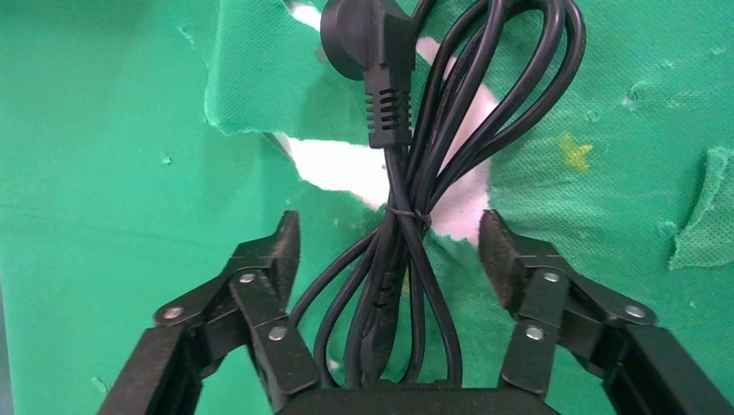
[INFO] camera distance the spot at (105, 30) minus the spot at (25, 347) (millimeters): -79
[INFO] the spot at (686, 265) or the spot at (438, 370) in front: spot at (686, 265)
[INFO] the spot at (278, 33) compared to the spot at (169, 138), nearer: spot at (278, 33)
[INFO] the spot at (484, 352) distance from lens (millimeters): 176
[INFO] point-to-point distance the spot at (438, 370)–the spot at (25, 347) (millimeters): 343
